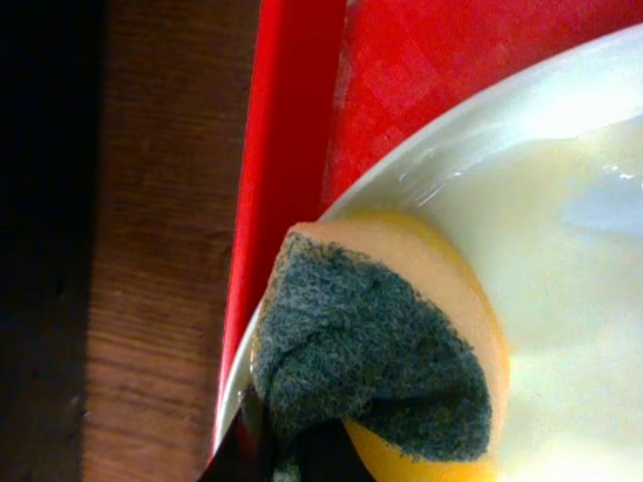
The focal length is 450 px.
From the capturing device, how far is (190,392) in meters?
0.118

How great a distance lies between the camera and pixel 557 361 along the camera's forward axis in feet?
0.317

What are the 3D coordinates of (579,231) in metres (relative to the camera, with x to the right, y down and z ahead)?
(0.051, -0.002, 0.092)

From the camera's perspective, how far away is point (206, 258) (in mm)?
111

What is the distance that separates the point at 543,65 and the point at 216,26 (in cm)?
7.0

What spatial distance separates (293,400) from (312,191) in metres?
0.044

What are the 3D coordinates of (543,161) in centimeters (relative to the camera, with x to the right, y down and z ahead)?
(4.4, -1.6, 9.1)

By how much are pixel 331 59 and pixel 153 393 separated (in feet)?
0.322

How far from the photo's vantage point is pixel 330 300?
7.6 cm

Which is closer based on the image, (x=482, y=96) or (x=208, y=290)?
(x=482, y=96)

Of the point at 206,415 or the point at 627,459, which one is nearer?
the point at 627,459

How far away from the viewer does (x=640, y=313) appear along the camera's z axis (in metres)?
0.092

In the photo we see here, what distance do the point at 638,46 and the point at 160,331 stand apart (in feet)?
0.394

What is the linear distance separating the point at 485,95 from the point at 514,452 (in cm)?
7.7

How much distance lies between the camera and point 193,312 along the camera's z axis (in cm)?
11.4

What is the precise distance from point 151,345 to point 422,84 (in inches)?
3.69

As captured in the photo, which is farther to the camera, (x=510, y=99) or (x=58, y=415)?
(x=58, y=415)

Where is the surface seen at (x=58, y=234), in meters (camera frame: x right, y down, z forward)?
(-0.072, -0.002, 0.117)

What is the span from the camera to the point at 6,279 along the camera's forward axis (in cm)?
12.2

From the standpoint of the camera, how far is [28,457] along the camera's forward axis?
13.0 cm

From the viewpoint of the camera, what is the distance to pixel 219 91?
0.104m
